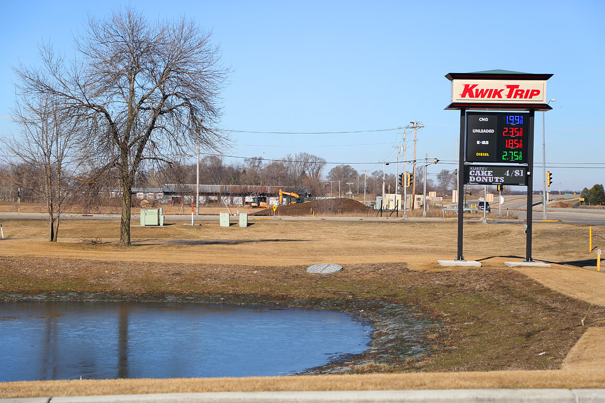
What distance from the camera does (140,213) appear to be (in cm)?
4212

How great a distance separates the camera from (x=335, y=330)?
13.9m

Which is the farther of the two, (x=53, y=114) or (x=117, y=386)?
(x=53, y=114)

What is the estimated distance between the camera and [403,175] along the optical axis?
203ft

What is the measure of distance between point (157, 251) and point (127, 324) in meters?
11.9

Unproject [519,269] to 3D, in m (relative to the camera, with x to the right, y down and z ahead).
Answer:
(7.40, 2.31, 18.31)

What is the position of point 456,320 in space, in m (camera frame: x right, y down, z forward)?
(3.95, 3.07, 13.79)

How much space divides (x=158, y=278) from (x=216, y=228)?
22.5 metres

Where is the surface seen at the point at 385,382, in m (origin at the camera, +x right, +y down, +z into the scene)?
(1.03, 2.23, 6.64)

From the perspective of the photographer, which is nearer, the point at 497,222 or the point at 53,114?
the point at 53,114

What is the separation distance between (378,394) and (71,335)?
9.69 m

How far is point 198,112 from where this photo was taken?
2572 centimetres

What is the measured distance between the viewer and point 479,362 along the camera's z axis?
369 inches

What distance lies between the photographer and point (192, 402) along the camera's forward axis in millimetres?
5748

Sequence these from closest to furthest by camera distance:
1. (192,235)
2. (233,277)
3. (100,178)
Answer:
(233,277), (100,178), (192,235)

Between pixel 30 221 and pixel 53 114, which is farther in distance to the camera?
pixel 30 221

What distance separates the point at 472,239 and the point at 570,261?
13435mm

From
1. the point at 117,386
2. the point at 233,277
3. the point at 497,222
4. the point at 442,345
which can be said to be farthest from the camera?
the point at 497,222

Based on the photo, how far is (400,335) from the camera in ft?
42.3

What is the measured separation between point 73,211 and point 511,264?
39844 mm

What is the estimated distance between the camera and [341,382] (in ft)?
21.5

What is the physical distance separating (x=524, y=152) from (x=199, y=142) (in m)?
15.0

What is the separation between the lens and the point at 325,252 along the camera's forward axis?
2806cm
